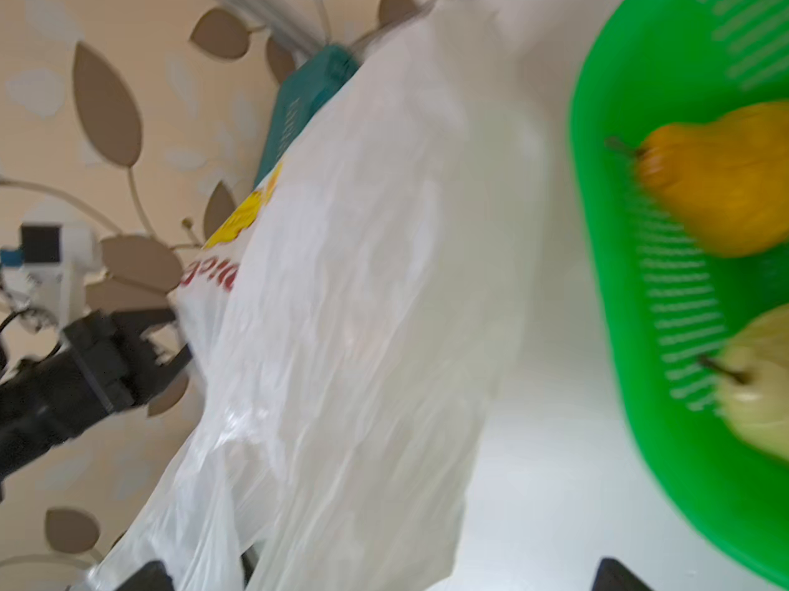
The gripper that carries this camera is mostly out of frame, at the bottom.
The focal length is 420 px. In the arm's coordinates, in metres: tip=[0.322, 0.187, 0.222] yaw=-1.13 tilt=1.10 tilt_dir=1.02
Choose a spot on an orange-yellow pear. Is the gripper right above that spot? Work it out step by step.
Orange-yellow pear: pixel (745, 177)
Where the gripper would land: (661, 554)
Offset right in the image ≈ 0.082 m
Offset up in the image ≈ 0.156 m
Image right, in the arm's axes = (cos(yaw), sin(yaw)) = (cos(-1.13), sin(-1.13)) = (0.427, -0.904)
Image up, in the arm's axes = (-sin(yaw), cos(yaw)) = (0.904, 0.427)
Move = offset right * image right + offset up * image up = 0.082 * (0.427, -0.904) + 0.156 * (0.904, 0.427) = (0.176, -0.008) m
Goal = tip + move = (0.322, 0.187) + (0.176, -0.008) = (0.498, 0.179) m
Distance to move = sqrt(0.176^2 + (-0.008)^2) = 0.176 m
Lined up (within 0.02 m)? 0.176 >= 0.02, so no
